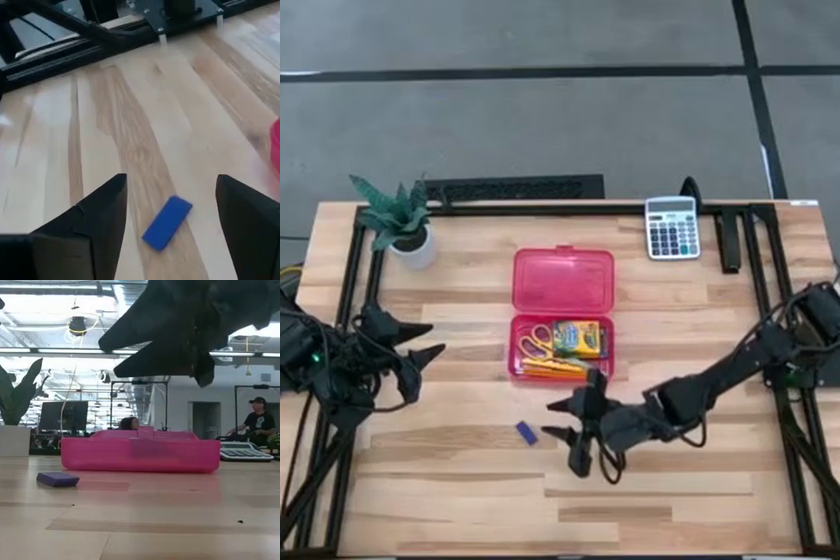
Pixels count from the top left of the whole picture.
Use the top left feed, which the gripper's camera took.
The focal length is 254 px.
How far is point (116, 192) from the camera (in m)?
0.085
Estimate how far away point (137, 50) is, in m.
0.462
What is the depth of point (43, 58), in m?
0.477
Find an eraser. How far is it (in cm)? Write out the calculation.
Pixel: (167, 222)
Opposite edges: (150, 247), (184, 199)
Span in the image = √((184 − 150)² + (247 − 199)²) = 59 px
Actual span ≈ 5.1 cm
Distance = focal length × actual span / span in the image = 254 × 5.1 / 59 = 22.0 cm
